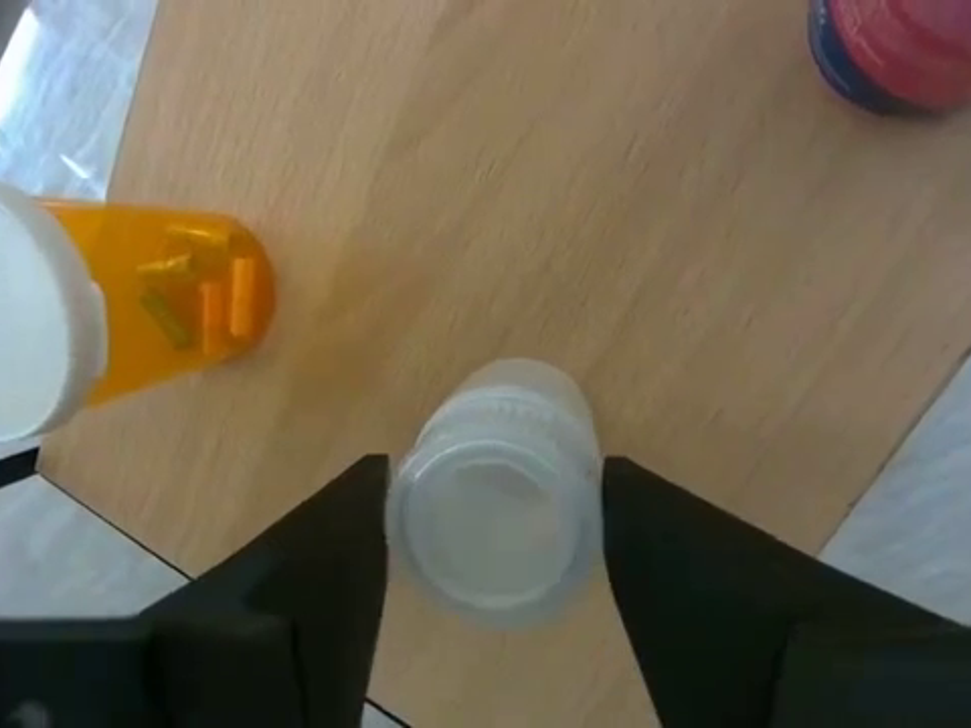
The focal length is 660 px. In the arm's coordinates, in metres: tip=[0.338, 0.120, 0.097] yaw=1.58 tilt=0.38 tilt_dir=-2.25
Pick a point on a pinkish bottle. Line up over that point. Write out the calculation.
Pinkish bottle: pixel (937, 51)
Spot straight below the gripper: (497, 484)
Offset right in the picture ≈ 0.058 m
Offset up in the picture ≈ 0.061 m
Picture right, in the arm's axes = (cos(yaw), sin(yaw)) = (cos(1.58), sin(1.58)) = (-0.009, 1.000)
Picture up, in the arm's axes = (-sin(yaw), cos(yaw)) = (-1.000, -0.009)
Move = offset right * picture right + offset up * picture up = 0.058 * (-0.009, 1.000) + 0.061 * (-1.000, -0.009) = (-0.062, 0.057) m
Goal = tip + move = (0.338, 0.120) + (-0.062, 0.057) = (0.276, 0.177) m
Length of the move = sqrt((-0.062)^2 + 0.057^2) = 0.084 m
Lined up already (within 0.02 m)? 0.084 >= 0.02, so no
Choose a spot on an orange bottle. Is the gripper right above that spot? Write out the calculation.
Orange bottle: pixel (49, 312)
Spot straight below the gripper: (497, 484)
Offset right in the picture ≈ -0.068 m
Offset up in the picture ≈ 0.029 m
Picture right, in the arm's axes = (cos(yaw), sin(yaw)) = (cos(1.58), sin(1.58)) = (-0.009, 1.000)
Picture up, in the arm's axes = (-sin(yaw), cos(yaw)) = (-1.000, -0.009)
Move = offset right * picture right + offset up * picture up = -0.068 * (-0.009, 1.000) + 0.029 * (-1.000, -0.009) = (-0.028, -0.068) m
Goal = tip + move = (0.338, 0.120) + (-0.028, -0.068) = (0.310, 0.052) m
Length of the move = sqrt((-0.028)^2 + (-0.068)^2) = 0.074 m
Lined up (within 0.02 m)? 0.074 >= 0.02, so no
